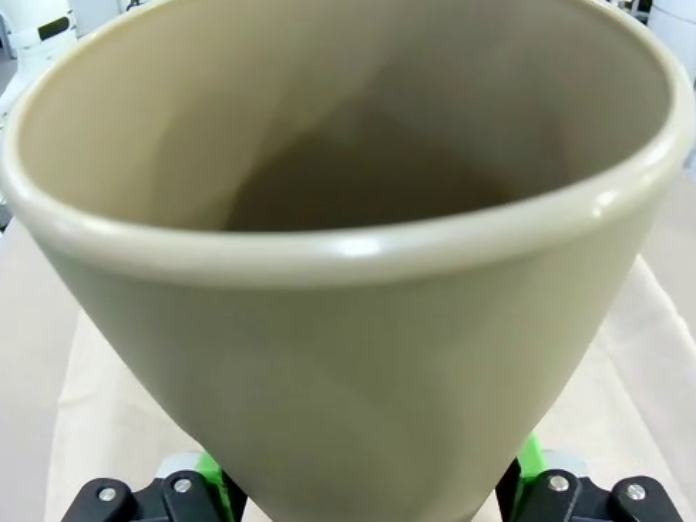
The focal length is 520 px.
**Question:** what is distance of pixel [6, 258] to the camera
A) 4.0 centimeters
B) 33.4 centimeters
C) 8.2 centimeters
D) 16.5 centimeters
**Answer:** B) 33.4 centimeters

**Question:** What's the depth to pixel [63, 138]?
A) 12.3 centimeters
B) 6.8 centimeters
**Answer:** B) 6.8 centimeters

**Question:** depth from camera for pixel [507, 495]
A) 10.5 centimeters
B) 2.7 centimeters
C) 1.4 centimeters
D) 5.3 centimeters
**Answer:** A) 10.5 centimeters

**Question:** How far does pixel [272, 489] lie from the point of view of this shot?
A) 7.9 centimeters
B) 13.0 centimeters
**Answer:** A) 7.9 centimeters

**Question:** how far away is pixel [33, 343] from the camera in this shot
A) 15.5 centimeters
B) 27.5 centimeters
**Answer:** B) 27.5 centimeters

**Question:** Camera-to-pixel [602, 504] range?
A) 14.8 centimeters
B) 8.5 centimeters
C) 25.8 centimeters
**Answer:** B) 8.5 centimeters

